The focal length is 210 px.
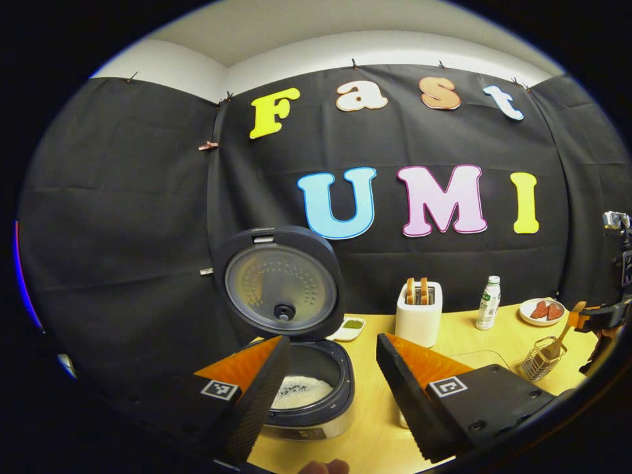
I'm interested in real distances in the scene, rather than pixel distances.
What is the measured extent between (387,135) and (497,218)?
58.6 cm

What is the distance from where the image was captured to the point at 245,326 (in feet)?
1.27

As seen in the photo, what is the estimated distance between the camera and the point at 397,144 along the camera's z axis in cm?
72.2

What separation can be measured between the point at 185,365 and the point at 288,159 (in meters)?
1.17

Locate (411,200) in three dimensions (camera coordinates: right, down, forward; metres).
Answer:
(0.358, -0.159, 0.728)

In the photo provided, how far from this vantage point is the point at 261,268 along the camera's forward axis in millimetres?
352

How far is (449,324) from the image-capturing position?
0.54 meters

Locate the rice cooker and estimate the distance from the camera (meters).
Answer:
(311, 395), 0.296 meters

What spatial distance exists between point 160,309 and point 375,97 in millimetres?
1383

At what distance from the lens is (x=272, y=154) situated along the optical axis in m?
0.91

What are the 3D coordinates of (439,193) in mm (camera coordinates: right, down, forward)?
(462, -191, 681)

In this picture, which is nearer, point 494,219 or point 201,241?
point 494,219

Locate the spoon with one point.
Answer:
(555, 346)

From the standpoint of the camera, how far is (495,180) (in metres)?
0.58

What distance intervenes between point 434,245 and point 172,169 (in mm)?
1191

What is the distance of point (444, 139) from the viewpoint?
0.64 meters

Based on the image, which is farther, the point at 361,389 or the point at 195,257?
the point at 195,257

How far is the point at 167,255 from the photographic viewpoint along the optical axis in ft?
2.41

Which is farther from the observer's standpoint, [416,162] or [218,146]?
[218,146]
